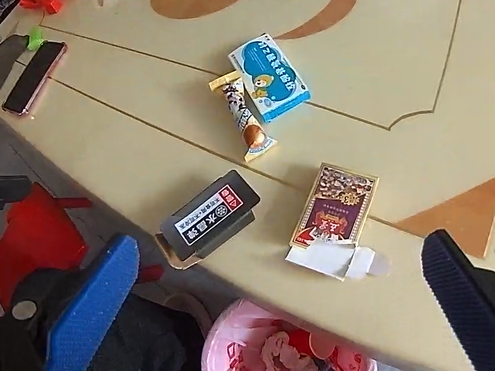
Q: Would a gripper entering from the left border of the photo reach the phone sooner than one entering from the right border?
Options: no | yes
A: yes
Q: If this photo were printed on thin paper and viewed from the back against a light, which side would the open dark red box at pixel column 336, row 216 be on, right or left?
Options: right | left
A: left
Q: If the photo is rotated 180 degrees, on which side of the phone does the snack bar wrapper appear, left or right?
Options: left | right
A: left
